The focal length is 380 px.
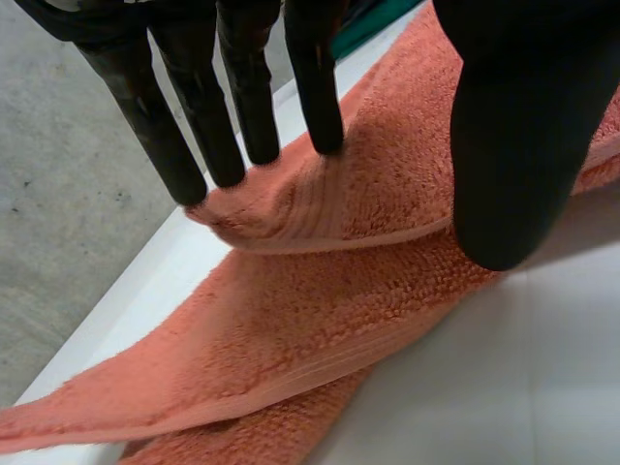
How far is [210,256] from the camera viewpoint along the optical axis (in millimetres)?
322

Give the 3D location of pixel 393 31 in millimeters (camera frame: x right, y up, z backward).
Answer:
(103, 255, -470)

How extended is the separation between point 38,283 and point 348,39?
53.2 centimetres

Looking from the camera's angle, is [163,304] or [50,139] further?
[50,139]

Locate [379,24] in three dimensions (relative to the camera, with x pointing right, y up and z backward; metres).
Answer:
(0.093, 0.289, -0.516)

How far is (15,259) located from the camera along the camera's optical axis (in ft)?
1.54

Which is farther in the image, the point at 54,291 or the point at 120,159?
the point at 120,159

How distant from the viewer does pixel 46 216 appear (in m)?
0.50

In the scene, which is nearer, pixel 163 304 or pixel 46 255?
pixel 163 304

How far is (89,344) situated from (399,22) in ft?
1.73

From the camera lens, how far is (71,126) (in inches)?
21.85

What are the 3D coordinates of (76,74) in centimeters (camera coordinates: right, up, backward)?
(-36.2, 24.9, -58.0)

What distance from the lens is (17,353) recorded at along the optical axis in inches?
17.64

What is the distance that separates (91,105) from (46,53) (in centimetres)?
8.7

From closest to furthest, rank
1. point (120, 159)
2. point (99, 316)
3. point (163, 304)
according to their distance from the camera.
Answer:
1. point (163, 304)
2. point (99, 316)
3. point (120, 159)

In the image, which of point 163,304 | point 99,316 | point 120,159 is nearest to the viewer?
point 163,304

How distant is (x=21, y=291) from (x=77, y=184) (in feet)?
0.54

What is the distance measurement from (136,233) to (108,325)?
0.23 m

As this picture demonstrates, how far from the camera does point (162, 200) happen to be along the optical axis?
63.3 cm

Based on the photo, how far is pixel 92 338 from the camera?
40.0 cm

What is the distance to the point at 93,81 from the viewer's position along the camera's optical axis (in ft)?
1.95

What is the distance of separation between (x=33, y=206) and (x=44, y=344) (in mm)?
179

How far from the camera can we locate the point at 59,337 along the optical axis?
48.2 centimetres
